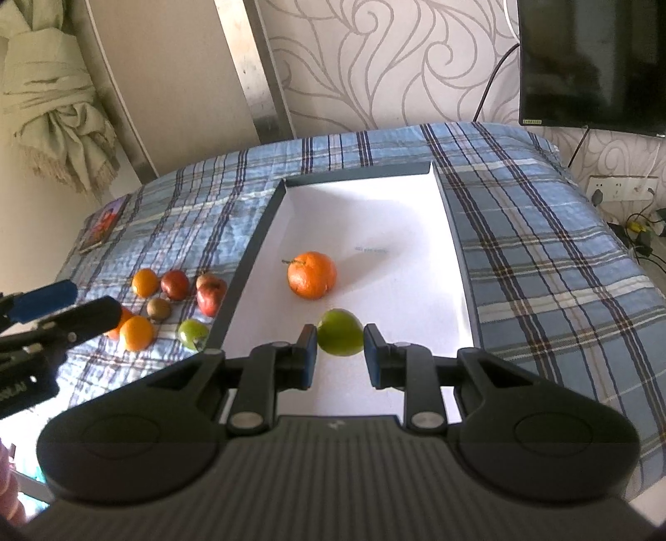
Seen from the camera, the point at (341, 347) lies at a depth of 0.144 metres.
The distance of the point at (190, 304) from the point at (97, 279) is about 0.222 metres.
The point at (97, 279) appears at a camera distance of 0.358 metres.
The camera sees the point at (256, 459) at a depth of 0.044 metres.
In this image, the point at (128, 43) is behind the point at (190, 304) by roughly 0.114 metres.
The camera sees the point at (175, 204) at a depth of 0.447 metres.
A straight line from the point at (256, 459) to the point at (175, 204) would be 0.488 metres long.
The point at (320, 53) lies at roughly 0.486 metres from the camera.
